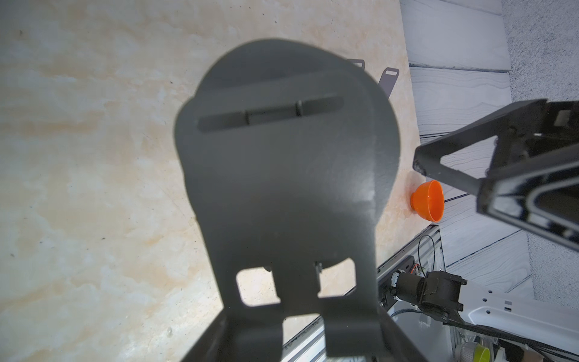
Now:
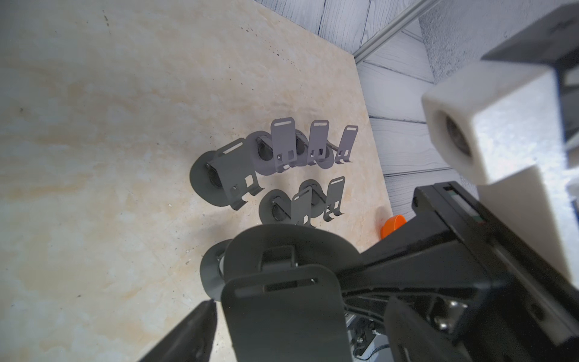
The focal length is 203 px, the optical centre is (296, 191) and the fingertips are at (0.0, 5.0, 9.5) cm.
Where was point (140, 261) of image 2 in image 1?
[161, 209]
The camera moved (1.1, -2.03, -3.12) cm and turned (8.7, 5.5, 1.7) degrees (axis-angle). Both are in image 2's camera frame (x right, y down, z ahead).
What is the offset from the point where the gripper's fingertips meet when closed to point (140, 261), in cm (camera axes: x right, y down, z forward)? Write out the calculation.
Same point in image 1: (161, 209)
Lens distortion: small, but non-square pixels can throw off triangulation
Depth ≈ 24.6 cm
Right of the camera ≈ -18.9 cm
Down from the camera ≈ 7.9 cm
From the fingertips = (right, down, depth) − fingertips = (-18.9, 7.9, 24.6) − (0.0, 5.0, 9.5) = (-18.9, 2.9, 15.1) cm
If I closed now, would that point be between the fingertips? no
